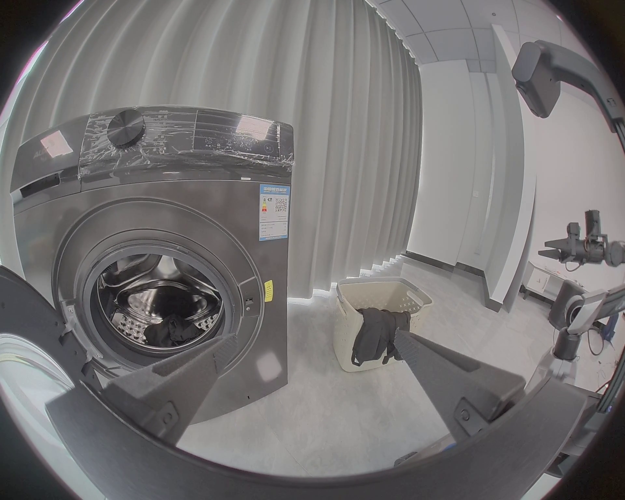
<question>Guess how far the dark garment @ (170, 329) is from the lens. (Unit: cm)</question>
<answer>40.7</answer>
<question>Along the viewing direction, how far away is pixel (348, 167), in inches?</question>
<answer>41.6</answer>
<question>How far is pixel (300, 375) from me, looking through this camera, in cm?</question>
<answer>60.8</answer>
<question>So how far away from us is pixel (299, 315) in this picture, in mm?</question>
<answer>986</answer>
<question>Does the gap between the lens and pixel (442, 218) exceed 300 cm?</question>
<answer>no</answer>
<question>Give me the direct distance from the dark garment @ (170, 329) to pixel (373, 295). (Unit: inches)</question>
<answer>33.4</answer>
